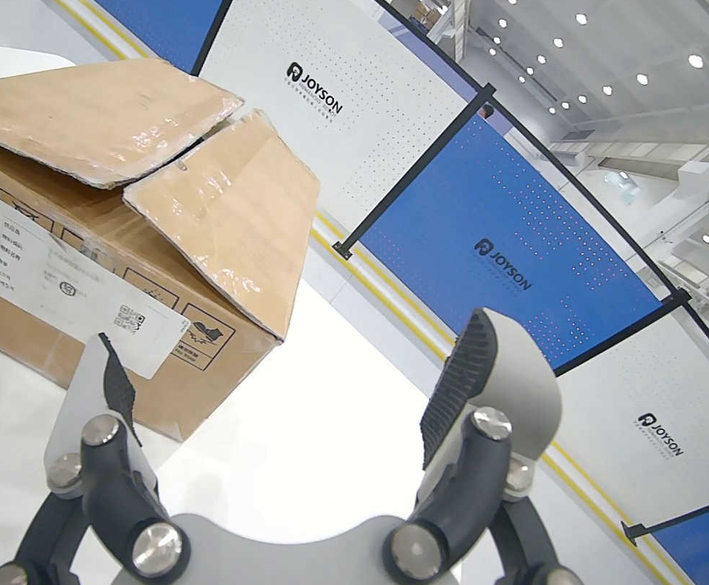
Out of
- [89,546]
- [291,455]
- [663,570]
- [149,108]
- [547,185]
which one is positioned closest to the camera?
[89,546]

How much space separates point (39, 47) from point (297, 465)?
8.032 feet

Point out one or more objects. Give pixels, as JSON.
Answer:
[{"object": "box", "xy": [87, 205]}]

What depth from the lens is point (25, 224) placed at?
182 millimetres

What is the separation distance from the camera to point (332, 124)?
2.099 metres

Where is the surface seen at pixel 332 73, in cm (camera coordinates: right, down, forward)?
(-12.3, -122.4, 199.5)

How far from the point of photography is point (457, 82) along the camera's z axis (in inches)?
74.34

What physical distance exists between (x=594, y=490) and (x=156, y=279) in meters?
3.119

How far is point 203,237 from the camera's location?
22.2cm

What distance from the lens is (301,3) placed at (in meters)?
1.895

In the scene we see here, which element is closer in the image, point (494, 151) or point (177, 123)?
point (177, 123)

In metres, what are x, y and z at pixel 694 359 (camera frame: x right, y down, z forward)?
(1.860, 0.375, 2.048)

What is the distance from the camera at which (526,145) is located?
1929mm

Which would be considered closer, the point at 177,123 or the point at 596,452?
the point at 177,123

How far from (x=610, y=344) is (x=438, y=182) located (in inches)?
52.83

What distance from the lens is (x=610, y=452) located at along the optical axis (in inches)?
93.26

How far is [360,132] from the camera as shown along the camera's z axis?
6.825 feet

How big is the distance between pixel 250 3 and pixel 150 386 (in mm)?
2469
